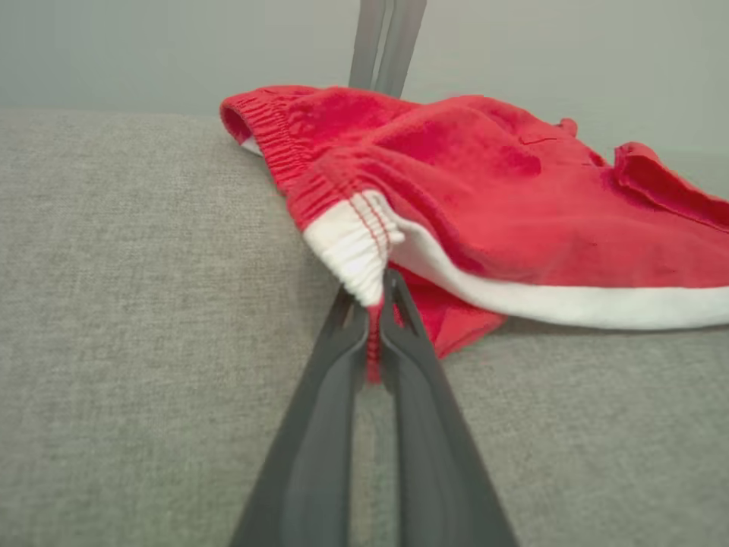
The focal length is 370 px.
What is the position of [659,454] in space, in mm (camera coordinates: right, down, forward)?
(96, 59, 118)

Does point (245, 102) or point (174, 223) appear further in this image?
point (245, 102)

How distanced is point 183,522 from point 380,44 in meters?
0.522

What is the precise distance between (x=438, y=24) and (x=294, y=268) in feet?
1.501

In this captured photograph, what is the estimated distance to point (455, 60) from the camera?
0.489 m

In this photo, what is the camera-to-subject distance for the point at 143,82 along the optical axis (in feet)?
1.442

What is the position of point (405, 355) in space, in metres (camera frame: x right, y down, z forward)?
(0.008, 0.016, 0.074)

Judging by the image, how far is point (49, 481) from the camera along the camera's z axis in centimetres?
8.4

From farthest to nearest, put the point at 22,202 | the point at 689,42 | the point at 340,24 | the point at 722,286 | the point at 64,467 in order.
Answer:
the point at 689,42, the point at 340,24, the point at 722,286, the point at 22,202, the point at 64,467

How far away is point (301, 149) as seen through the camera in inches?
6.74

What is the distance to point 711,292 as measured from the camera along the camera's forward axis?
0.544ft

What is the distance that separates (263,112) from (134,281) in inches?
3.71

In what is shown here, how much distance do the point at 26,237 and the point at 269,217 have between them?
0.086 m

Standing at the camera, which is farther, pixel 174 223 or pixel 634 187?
pixel 634 187

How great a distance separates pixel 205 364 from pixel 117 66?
0.483m

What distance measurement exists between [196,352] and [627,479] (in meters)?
0.136

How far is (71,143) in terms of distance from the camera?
0.553 ft

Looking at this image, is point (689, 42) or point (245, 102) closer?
point (245, 102)

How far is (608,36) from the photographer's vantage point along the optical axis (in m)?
0.498

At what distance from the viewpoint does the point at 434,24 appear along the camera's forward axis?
1.475 ft

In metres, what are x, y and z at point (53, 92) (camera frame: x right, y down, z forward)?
(-0.379, -0.221, 0.425)

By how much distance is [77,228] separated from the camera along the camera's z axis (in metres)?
0.133

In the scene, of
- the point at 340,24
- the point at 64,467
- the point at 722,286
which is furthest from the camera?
the point at 340,24
